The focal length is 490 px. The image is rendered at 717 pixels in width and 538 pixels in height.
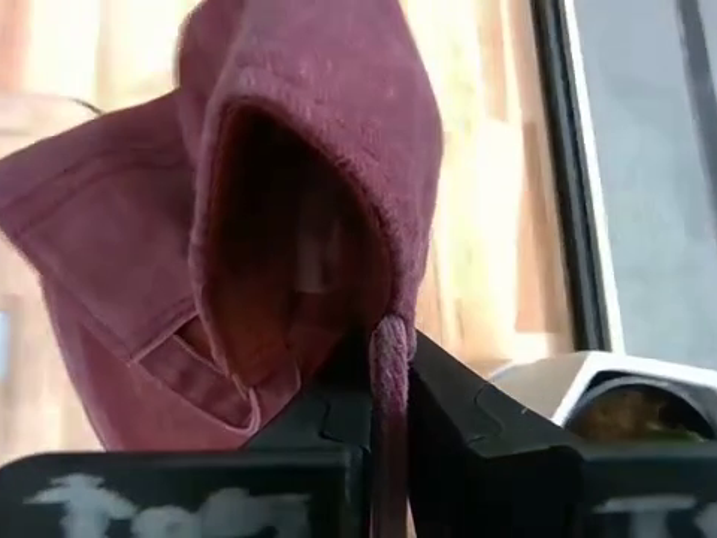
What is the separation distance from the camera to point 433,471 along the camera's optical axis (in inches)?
2.85

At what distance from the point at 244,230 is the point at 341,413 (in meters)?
0.062

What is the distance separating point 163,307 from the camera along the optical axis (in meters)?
0.162

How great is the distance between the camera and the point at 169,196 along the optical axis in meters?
0.167

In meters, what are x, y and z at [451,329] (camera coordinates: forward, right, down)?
(0.364, 0.069, 0.045)

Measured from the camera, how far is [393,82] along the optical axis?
9.3 centimetres

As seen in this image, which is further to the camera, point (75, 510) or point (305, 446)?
point (305, 446)

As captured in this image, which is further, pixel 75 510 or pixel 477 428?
pixel 477 428

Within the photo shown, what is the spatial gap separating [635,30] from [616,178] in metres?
0.558

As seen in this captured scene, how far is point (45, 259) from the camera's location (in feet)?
0.516

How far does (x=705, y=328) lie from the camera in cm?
150.8

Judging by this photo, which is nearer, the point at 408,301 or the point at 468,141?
the point at 408,301

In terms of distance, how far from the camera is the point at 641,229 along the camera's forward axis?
4.963 feet

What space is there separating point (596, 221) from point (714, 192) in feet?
5.167

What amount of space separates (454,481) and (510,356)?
324 millimetres

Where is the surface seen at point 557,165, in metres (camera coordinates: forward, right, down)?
(0.404, 0.164, -0.085)

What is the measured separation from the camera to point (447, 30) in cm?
40.9

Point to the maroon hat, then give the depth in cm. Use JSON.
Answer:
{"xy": [271, 224], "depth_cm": 11.8}
